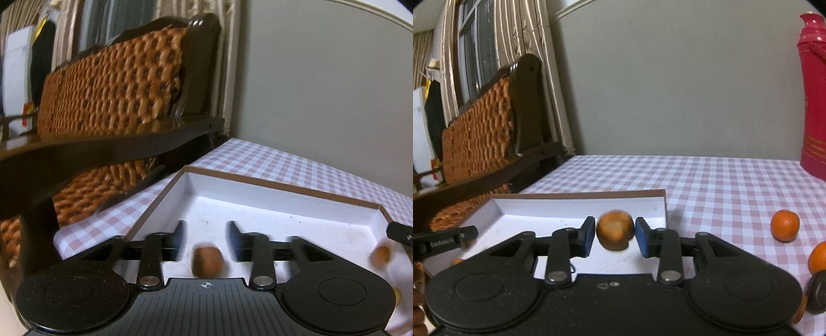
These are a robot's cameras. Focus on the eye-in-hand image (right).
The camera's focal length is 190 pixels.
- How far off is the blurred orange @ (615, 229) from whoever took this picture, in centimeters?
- Along the camera's viewing axis, the blurred orange @ (615, 229) is 12.5 centimeters out.
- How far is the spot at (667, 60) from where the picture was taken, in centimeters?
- In camera coordinates, the spot at (667, 60) has a depth of 42.7 centimeters.
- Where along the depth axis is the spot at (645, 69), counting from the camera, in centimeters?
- Measured from the camera, the spot at (645, 69) is 46.6 centimeters away.
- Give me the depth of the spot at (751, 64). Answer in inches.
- From where the picture was taken, the spot at (751, 64) is about 12.5 inches away.
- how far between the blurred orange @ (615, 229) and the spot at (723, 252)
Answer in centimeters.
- As the crow flies, the blurred orange @ (615, 229) to the spot at (723, 252) is 7.2 centimeters.
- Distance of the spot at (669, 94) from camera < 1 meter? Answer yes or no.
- yes
